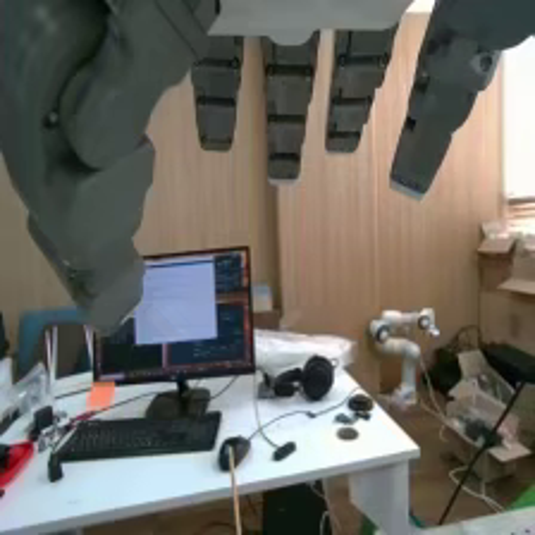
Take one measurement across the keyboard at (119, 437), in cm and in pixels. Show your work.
Real size ≈ 44.2 cm
Edges: (64, 442), (217, 431)
Size in pixels = √((217 - 64)² + (442 - 431)²) = 153 px
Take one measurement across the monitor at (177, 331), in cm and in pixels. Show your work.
Real size ≈ 46.4 cm
Edges: (113, 335), (252, 328)
Size in pixels = √((252 - 113)² + (335 - 328)²) = 139 px
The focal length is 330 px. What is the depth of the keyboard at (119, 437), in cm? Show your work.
Distance = focal length × real size / size in pixels = 330 × 44.2 / 153 = 95.3 cm
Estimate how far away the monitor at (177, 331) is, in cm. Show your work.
Distance = focal length × real size / size in pixels = 330 × 46.4 / 139 = 110.2 cm
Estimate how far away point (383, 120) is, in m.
2.798
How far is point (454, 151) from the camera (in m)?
2.966
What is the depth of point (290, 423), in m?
0.967
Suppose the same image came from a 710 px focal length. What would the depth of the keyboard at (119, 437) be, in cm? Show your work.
Distance = focal length × real size / size in pixels = 710 × 44.2 / 153 = 205.1 cm
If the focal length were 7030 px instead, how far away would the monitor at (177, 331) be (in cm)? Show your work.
Distance = focal length × real size / size in pixels = 7030 × 46.4 / 139 = 2346.7 cm
